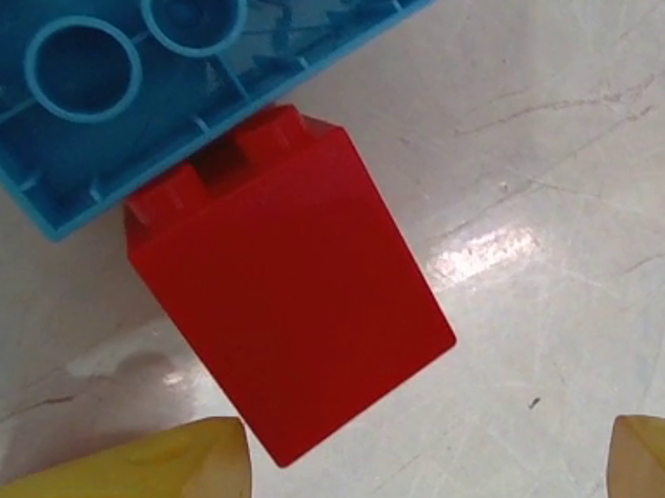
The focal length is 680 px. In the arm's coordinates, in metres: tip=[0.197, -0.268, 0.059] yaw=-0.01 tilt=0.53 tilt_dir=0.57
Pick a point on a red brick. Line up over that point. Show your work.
Red brick: at (290, 281)
Where the gripper would land: (329, 348)
Gap right in the image ≈ -0.015 m
Gap up in the image ≈ 0.024 m
Image right, in the arm's axes = (cos(yaw), sin(yaw)) = (cos(-0.01), sin(-0.01)) = (1.000, -0.010)
Image up, in the arm's axes = (-sin(yaw), cos(yaw)) = (0.010, 1.000)
Move = gap right · image right + gap up · image up = -0.015 · (1.000, -0.010) + 0.024 · (0.010, 1.000) = (-0.015, 0.024) m
New position = tip + move = (0.197, -0.268) + (-0.015, 0.024) = (0.182, -0.244) m
Distance to move = √((-0.015)² + 0.024²) = 0.028 m
Lined up before the move (within 0.02 m)? 0.028 ≥ 0.02, so no
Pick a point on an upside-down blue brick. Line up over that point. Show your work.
Upside-down blue brick: at (164, 21)
Where the gripper would land: (329, 348)
Gap right in the image ≈ -0.028 m
Gap up in the image ≈ 0.058 m
Image right, in the arm's axes = (cos(yaw), sin(yaw)) = (cos(-0.01), sin(-0.01)) = (1.000, -0.010)
Image up, in the arm's axes = (-sin(yaw), cos(yaw)) = (0.010, 1.000)
Move = gap right · image right + gap up · image up = -0.028 · (1.000, -0.010) + 0.058 · (0.010, 1.000) = (-0.027, 0.058) m
New position = tip + move = (0.197, -0.268) + (-0.027, 0.058) = (0.170, -0.210) m
Distance to move = √((-0.027)² + 0.058²) = 0.064 m
Lined up before the move (within 0.02 m)? 0.064 ≥ 0.02, so no
